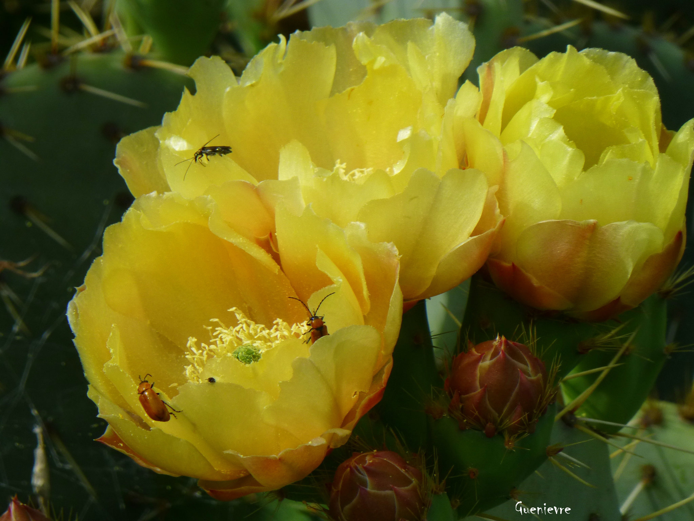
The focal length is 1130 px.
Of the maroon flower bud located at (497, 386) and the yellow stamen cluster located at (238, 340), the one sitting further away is the yellow stamen cluster.
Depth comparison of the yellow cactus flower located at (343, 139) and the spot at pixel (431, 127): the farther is the yellow cactus flower located at (343, 139).
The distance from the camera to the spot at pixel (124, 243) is 23.0 cm.
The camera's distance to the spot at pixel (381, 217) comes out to 21.9 cm.
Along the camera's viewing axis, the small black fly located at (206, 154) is 23.6 cm out.
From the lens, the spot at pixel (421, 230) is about 22.1 cm away.
